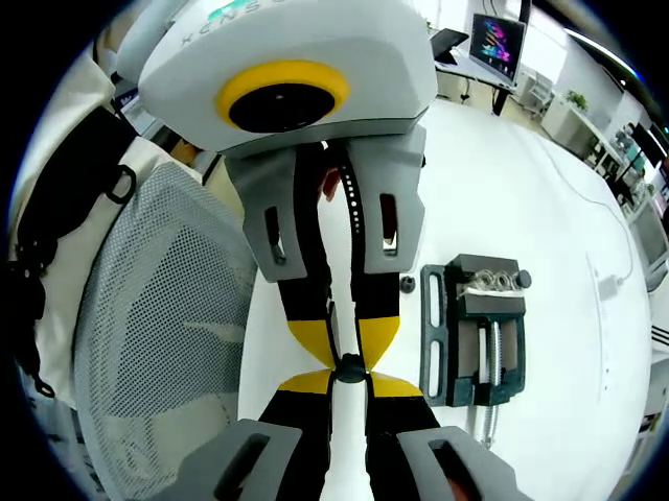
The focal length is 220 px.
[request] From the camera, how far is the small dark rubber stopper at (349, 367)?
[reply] 11.6cm
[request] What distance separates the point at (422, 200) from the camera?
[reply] 27.6cm
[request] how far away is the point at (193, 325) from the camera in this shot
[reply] 18.9cm
